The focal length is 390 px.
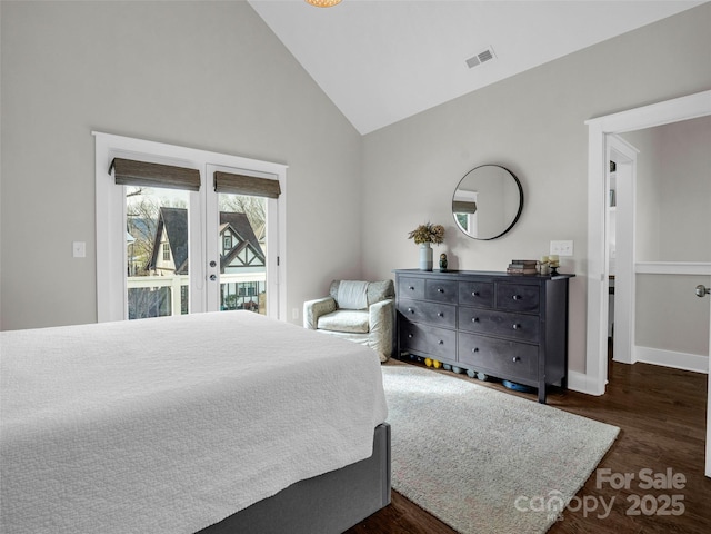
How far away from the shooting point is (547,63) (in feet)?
10.7

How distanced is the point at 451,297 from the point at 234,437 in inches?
101

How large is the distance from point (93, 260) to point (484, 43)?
372 centimetres

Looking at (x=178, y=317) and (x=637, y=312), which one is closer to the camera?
(x=178, y=317)

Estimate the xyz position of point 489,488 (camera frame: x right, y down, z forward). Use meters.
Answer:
(0.62, 1.03, 1.83)

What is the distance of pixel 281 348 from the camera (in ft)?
5.26

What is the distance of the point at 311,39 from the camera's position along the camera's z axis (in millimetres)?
4094

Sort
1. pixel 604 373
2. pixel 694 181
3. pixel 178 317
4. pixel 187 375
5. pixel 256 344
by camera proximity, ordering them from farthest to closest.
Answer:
pixel 694 181
pixel 604 373
pixel 178 317
pixel 256 344
pixel 187 375

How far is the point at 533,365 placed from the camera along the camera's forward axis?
9.55 ft

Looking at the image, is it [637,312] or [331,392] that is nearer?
[331,392]

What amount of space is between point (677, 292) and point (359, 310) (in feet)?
10.1

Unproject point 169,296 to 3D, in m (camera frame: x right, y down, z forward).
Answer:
(-1.73, 0.27, 3.65)

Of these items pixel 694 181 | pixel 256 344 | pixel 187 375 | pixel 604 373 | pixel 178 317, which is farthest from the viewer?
pixel 694 181

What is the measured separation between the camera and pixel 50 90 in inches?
117

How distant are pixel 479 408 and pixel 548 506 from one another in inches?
40.6

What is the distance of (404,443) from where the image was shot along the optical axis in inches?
89.1

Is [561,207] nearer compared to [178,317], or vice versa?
[178,317]

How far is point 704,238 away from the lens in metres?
3.62

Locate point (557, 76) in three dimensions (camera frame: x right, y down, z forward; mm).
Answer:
(1644, -1553, 3201)

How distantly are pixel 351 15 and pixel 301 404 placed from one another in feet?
12.0

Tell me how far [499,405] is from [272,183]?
3034 mm

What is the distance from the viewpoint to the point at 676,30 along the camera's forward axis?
2611 mm

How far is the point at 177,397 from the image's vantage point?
1.11 metres
